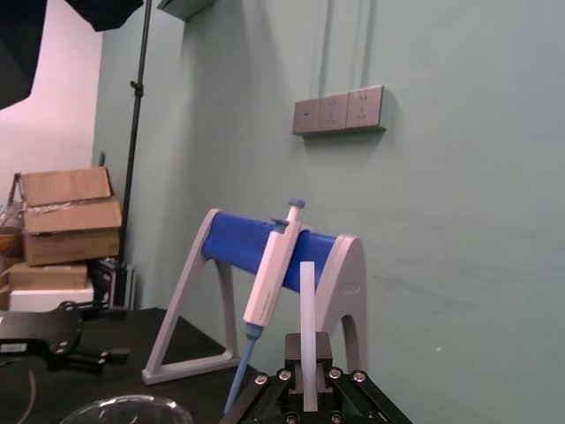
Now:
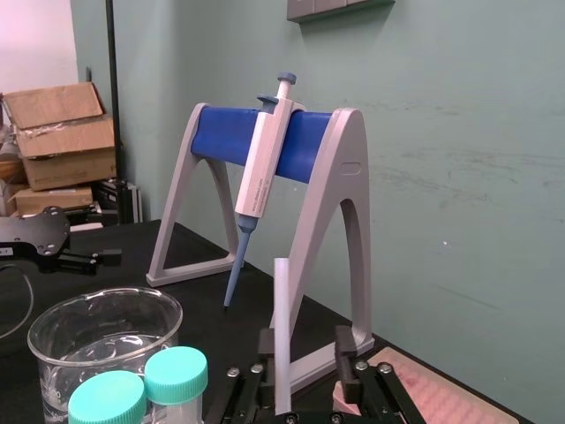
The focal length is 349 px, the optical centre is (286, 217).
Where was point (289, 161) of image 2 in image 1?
[295, 275]
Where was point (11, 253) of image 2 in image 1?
[24, 349]
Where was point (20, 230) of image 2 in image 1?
[36, 326]
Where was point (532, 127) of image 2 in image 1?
[510, 245]
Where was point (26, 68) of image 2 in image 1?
[46, 150]
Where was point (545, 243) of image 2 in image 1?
[533, 356]
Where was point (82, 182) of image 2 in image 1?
[78, 259]
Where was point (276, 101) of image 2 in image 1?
[287, 223]
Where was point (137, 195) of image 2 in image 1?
[132, 276]
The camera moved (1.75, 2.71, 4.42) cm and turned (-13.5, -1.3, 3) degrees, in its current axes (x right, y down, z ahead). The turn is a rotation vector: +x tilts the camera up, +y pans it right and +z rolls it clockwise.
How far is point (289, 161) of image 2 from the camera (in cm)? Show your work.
In image 1: (295, 275)
Lens distortion: small
With the camera's turn undone = (295, 275) rotated by (13.5, 1.3, -3) degrees = (304, 191)
Shift in y = 191 - 161 = 30 px
Pixels from centre = 191 - 217 = -26 px
Depth = (focal length * move down - pixels from centre * move ahead) / shift = (349 * 2.71 - (-26) * 4.42) / 30 = (945.79 - (-114.92)) / 30 = 1060.71 / 30 = 35.4 cm
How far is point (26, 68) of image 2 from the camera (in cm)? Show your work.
In image 1: (46, 150)
Lens distortion: small
With the camera's turn undone = (46, 150) rotated by (13.5, 1.3, -3) degrees = (35, 75)
Shift in x = 35 - 26 = 9 px, too small to triangulate
Estimated depth ~ 205.4 cm
